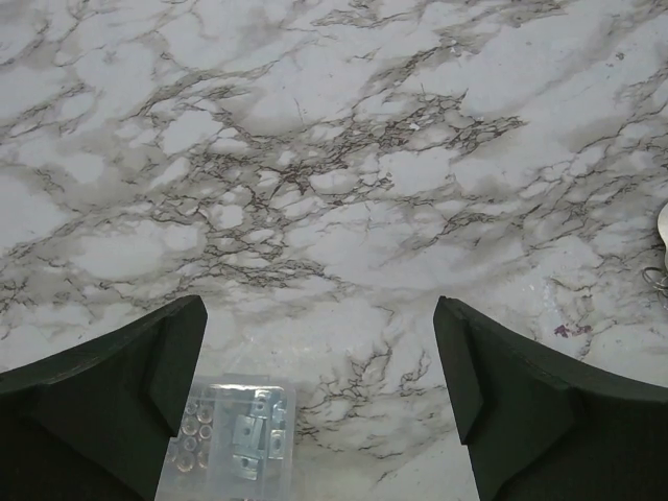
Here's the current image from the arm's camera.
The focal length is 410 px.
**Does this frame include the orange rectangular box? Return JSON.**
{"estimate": false}

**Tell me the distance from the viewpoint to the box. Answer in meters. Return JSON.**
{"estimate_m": 0.258}

